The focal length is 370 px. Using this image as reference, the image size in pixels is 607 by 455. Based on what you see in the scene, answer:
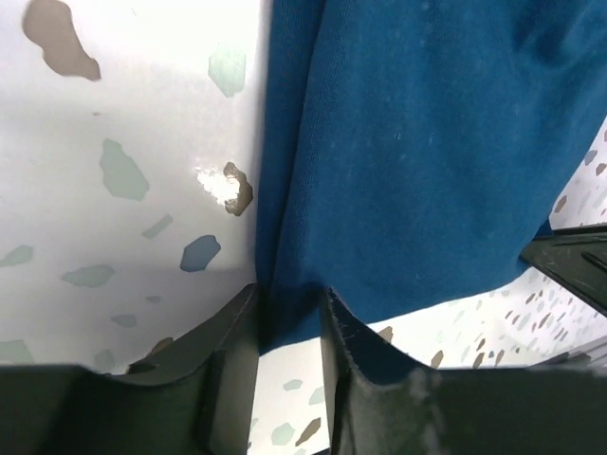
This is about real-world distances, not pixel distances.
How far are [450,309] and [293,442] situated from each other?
5.19 inches

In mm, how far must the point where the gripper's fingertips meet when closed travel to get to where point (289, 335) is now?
23

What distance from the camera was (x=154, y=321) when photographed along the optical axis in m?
0.132

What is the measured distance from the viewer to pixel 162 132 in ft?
0.358

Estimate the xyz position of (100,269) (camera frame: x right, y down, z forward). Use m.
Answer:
(-0.065, 0.012, 0.115)

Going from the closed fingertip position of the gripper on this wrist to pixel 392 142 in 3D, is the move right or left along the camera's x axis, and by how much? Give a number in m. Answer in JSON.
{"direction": "right", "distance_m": 0.040}

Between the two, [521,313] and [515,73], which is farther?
[521,313]

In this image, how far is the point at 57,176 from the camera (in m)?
0.099

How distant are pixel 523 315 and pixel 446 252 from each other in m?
0.198

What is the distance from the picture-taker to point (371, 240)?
16.3 centimetres

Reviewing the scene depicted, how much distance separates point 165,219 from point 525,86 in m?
0.172

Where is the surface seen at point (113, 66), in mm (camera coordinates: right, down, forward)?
(-52, -43, 96)

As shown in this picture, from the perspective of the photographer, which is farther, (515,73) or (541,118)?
(541,118)

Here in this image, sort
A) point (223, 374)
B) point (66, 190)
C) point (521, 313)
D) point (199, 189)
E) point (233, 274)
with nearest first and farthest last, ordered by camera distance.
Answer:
point (223, 374) → point (66, 190) → point (199, 189) → point (233, 274) → point (521, 313)

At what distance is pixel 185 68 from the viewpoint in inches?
4.17

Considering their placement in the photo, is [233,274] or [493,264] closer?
[233,274]

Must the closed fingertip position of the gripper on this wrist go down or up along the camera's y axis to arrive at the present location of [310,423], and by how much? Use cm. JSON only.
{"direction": "down", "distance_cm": 8.6}

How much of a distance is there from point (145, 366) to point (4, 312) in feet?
0.212

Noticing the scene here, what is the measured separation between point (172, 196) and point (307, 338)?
0.294 feet

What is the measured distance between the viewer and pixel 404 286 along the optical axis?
0.190 meters

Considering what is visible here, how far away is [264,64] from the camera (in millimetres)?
118

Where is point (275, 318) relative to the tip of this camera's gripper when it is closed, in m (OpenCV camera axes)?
(-0.006, 0.011, 0.002)

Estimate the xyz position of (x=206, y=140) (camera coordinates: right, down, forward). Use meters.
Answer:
(-0.033, -0.029, 0.117)

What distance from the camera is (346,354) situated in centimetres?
8.0

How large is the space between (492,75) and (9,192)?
0.579ft

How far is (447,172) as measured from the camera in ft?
0.559

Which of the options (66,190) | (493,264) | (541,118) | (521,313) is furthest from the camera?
(521,313)
